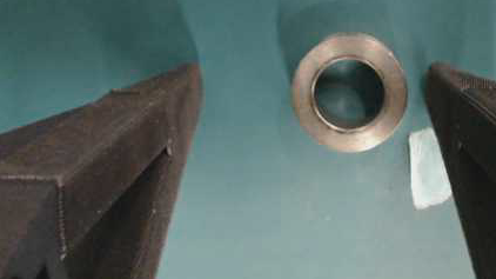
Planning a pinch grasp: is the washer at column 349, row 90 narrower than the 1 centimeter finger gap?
No
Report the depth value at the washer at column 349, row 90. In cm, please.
The depth is 16.8 centimeters.
